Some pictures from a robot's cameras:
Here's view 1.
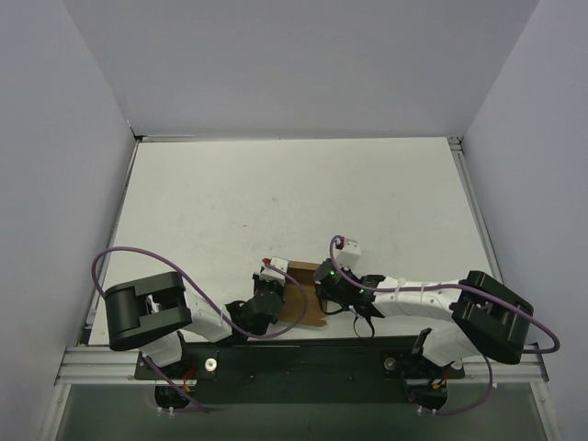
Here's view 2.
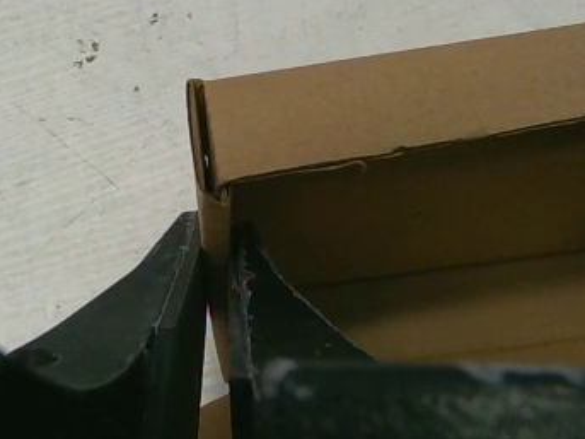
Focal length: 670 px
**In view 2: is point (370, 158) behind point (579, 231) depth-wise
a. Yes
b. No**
b

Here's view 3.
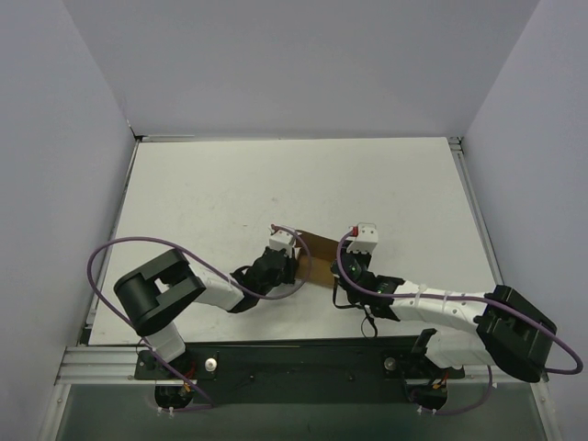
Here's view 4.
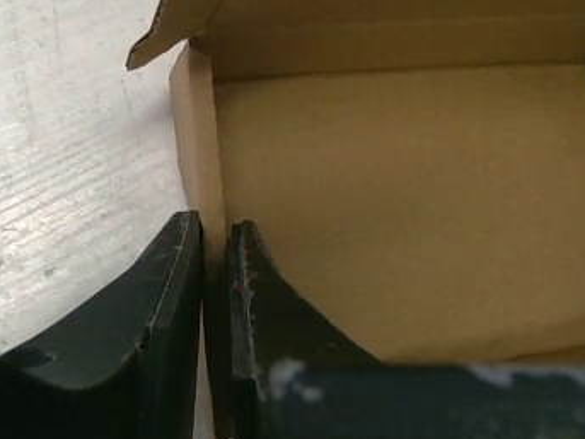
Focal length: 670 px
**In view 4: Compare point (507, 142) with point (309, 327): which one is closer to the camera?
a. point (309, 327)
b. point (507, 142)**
a

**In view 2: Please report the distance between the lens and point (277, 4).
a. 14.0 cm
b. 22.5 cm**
b

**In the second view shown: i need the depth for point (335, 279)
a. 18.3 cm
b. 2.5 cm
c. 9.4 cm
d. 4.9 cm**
a

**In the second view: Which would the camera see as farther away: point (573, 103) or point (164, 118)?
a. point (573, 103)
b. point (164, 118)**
b

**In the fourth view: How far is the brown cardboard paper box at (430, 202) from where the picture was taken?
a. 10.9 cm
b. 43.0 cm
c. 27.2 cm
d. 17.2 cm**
d

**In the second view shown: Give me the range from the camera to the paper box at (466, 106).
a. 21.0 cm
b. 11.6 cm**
b

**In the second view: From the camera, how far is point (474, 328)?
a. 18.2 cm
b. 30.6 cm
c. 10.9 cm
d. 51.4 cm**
a

